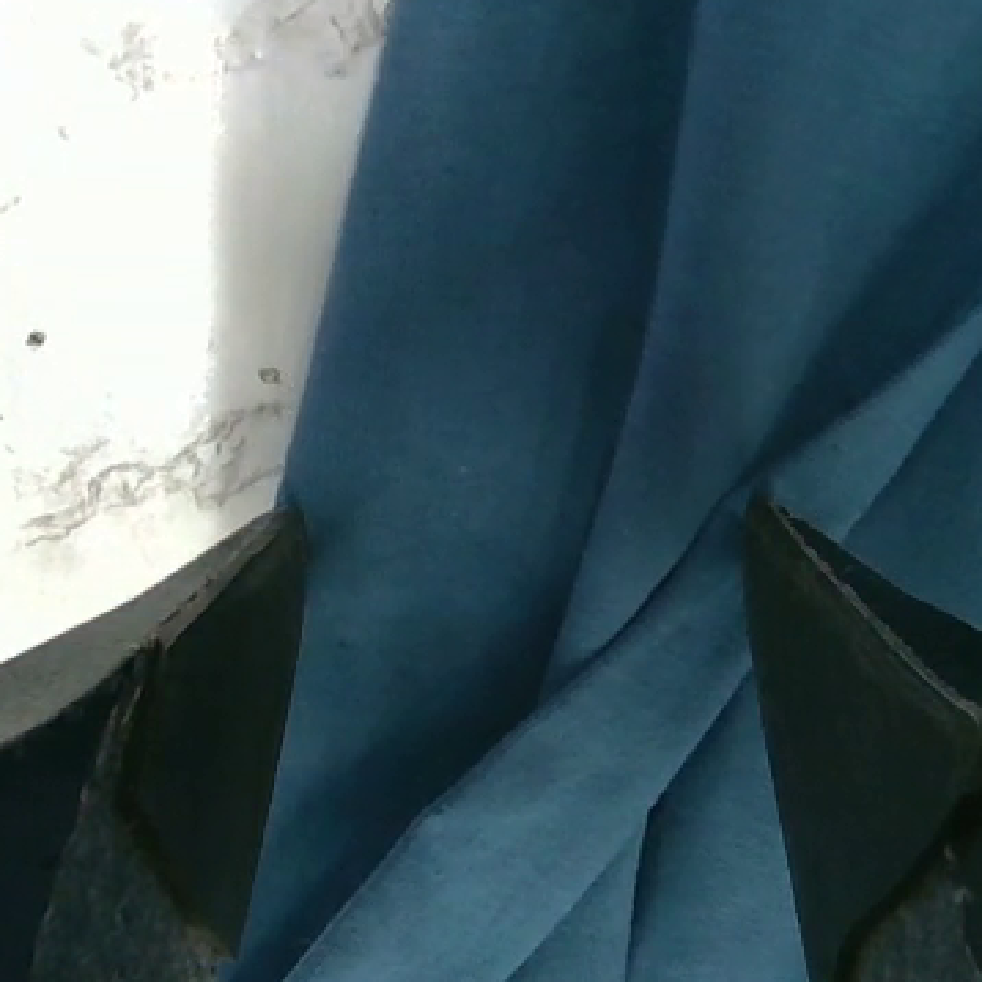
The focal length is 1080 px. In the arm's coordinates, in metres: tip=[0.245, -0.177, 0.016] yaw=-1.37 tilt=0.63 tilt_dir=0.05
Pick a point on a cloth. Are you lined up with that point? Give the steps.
Cloth: pixel (879, 138)
Going straight down, the gripper lands at: (516, 525)
Error right in the image: about 0.048 m
Error up in the image: about 0.054 m
Image right, in the arm's axes = (cos(yaw), sin(yaw)) = (cos(-1.37), sin(-1.37)) = (0.199, -0.980)
Image up, in the arm's axes = (-sin(yaw), cos(yaw)) = (0.980, 0.199)
Move = error right * image right + error up * image up = 0.048 * (0.199, -0.980) + 0.054 * (0.980, 0.199) = (0.062, -0.036) m
New position = tip + move = (0.245, -0.177) + (0.062, -0.036) = (0.307, -0.213) m
Distance to move = sqrt(0.062^2 + (-0.036)^2) = 0.072 m
Lined up (within 0.02 m)? 0.072 >= 0.02, so no
